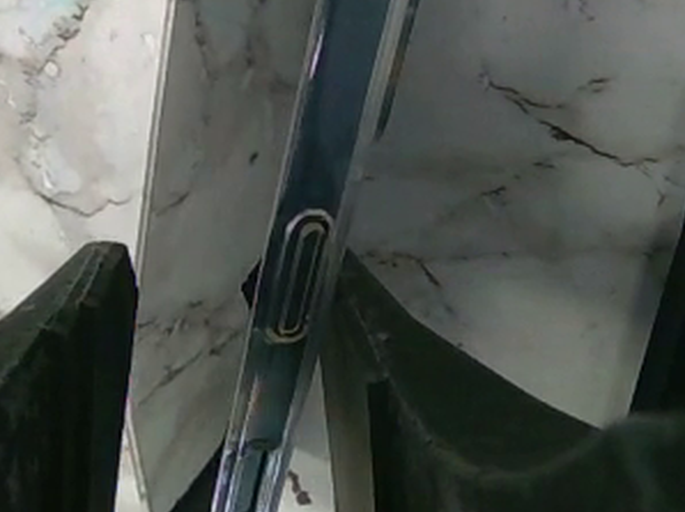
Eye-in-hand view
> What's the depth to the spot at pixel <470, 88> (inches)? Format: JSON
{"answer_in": 5.9}
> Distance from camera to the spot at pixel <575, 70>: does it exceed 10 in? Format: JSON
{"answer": false}
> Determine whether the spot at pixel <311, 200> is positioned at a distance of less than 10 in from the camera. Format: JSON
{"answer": true}
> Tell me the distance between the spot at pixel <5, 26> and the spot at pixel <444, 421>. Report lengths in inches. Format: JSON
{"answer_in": 6.5}
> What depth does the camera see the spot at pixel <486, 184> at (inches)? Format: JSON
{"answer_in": 6.2}
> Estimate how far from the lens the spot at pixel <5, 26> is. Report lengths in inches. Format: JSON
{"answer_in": 8.0}
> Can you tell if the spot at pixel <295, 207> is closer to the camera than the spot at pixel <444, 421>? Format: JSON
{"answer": false}
